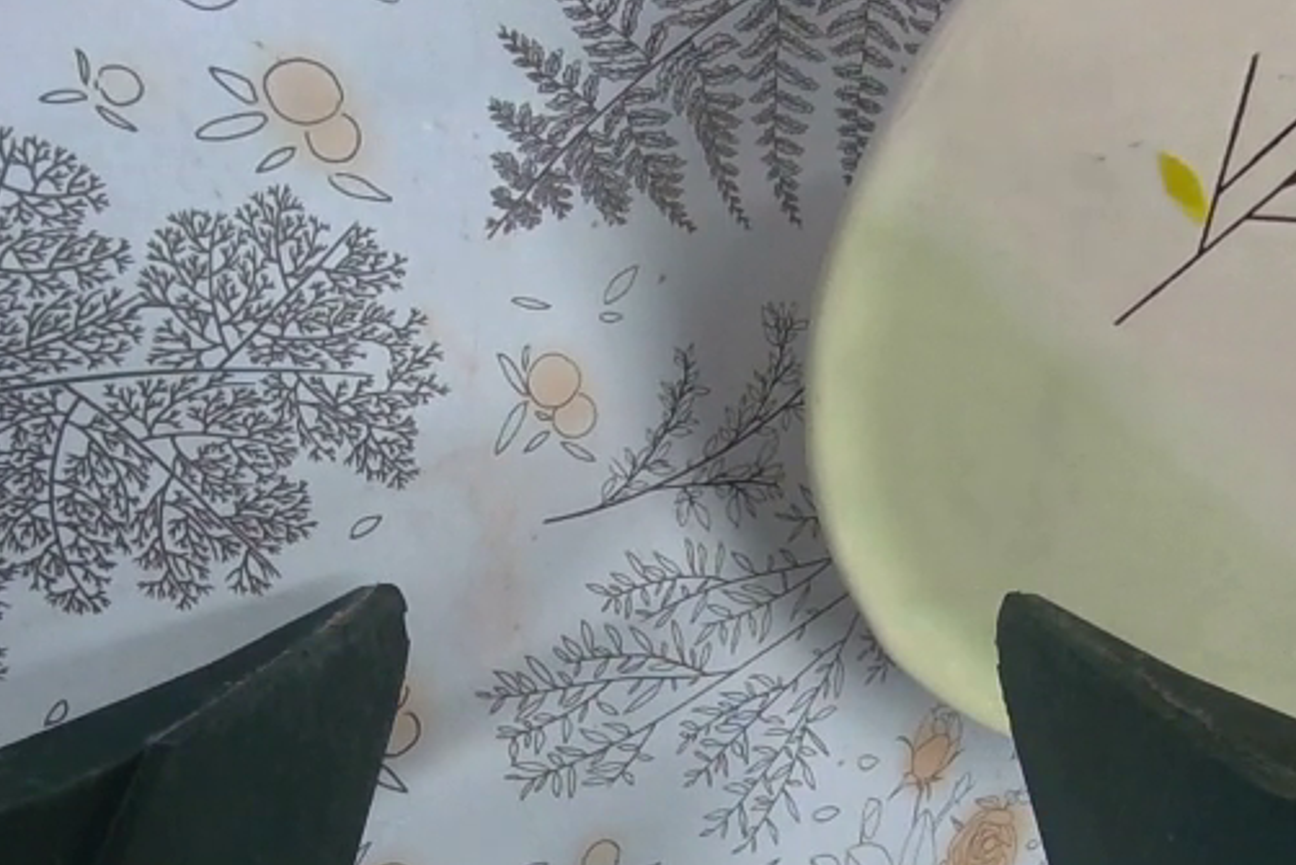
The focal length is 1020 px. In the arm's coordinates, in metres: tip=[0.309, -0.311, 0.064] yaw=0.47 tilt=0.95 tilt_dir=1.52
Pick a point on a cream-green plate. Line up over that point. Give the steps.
Cream-green plate: at (1183, 336)
Going straight down, the gripper lands at: (562, 574)
Offset right in the image ≈ 0.075 m
Offset up in the image ≈ 0.043 m
Image right, in the arm's axes = (cos(yaw), sin(yaw)) = (cos(0.47), sin(0.47)) = (0.892, 0.453)
Image up, in the arm's axes = (-sin(yaw), cos(yaw)) = (-0.453, 0.892)
Move = offset right × image right + offset up × image up = 0.075 × (0.892, 0.453) + 0.043 × (-0.453, 0.892) = (0.047, 0.072) m
Target = tip + move = (0.309, -0.311) + (0.047, 0.072) = (0.356, -0.239) m
Distance to move = √(0.047² + 0.072²) = 0.086 m
Lined up before the move (within 0.02 m)? 0.086 ≥ 0.02, so no
